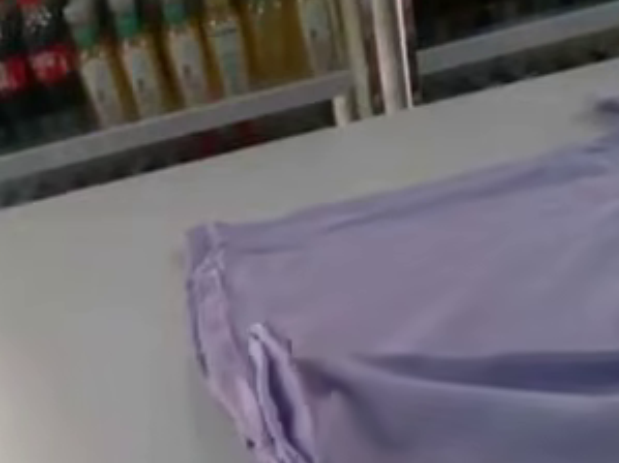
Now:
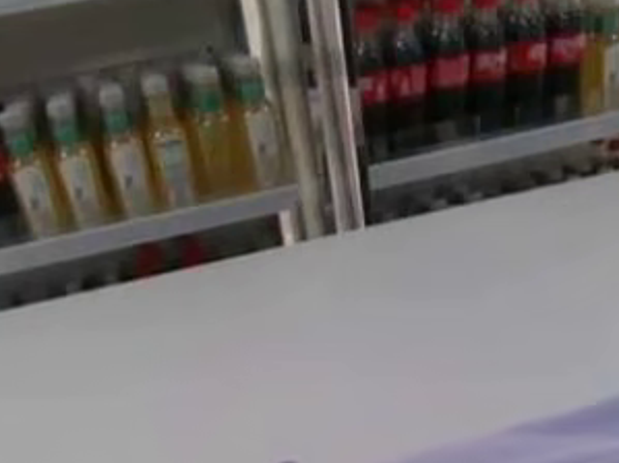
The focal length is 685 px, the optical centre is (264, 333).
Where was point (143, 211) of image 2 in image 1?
[201, 100]
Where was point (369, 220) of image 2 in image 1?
[417, 100]
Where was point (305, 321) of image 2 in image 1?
[332, 193]
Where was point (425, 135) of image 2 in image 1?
[479, 15]
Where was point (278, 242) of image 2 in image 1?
[331, 123]
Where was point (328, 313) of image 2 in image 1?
[352, 185]
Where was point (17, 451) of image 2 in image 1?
[99, 294]
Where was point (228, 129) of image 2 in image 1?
[281, 15]
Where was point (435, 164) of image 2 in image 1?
[488, 46]
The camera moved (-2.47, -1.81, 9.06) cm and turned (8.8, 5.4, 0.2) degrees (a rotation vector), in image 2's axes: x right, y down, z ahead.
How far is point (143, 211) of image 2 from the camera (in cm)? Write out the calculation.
Match in image 1: (201, 100)
Lens distortion: small
Without the rotation = (201, 100) rotated by (-8.8, -5.4, -0.2) degrees = (138, 211)
Parallax in x = 138 - 143 = -5 px, too small to triangulate
Estimated depth ≈ 107.5 cm
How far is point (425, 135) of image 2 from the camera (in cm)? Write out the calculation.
Match in image 1: (479, 15)
Lens distortion: small
Without the rotation = (479, 15) rotated by (-8.8, -5.4, -0.2) degrees = (399, 140)
Parallax in x = 399 - 425 = -26 px
Pixels from centre = 399 - 264 = 135 px
Depth = (focal length * move right - pixels from centre * move ahead) / parallax = (685 * (-2.47) - 135 * 9.06) / (-26) = (-1691.95 - 1223.1) / (-26) = -2915.05 / (-26) = 112.1 cm
